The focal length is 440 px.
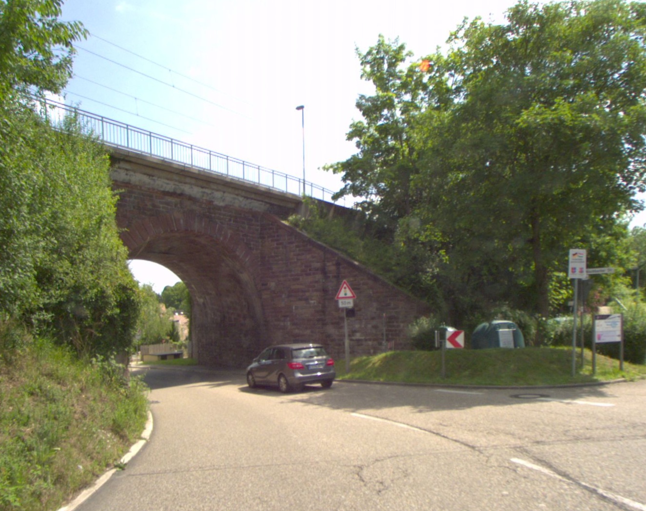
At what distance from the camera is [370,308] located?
70.0ft

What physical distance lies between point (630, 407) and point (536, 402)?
1.65 meters

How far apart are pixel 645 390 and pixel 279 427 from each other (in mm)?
8930

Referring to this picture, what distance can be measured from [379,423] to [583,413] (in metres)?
3.77

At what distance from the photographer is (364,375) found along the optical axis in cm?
1569

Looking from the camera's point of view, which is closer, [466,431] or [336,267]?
[466,431]

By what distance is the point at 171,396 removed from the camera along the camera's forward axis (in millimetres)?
15879

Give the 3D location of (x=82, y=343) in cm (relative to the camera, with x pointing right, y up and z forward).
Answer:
(-498, -175, 865)

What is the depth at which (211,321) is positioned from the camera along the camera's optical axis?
94.9 feet

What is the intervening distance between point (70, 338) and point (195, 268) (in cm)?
1877

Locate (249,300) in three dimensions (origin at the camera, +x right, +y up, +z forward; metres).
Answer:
(-4.10, -2.44, 24.12)

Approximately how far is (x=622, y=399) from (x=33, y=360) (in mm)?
11953

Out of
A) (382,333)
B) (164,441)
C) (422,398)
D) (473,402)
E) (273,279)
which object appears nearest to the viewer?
(164,441)

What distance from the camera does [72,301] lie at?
335 inches

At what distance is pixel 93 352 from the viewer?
882cm

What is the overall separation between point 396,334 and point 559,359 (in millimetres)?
8572

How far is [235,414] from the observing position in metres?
10.6

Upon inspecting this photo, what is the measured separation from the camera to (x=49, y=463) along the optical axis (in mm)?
4280

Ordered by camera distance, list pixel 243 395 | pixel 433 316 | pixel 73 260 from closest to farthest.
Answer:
pixel 73 260, pixel 243 395, pixel 433 316

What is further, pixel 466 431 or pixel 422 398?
pixel 422 398

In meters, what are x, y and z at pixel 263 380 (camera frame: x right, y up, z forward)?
(-2.08, -4.28, 14.72)

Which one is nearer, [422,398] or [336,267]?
[422,398]

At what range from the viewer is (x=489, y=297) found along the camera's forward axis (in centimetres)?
2310
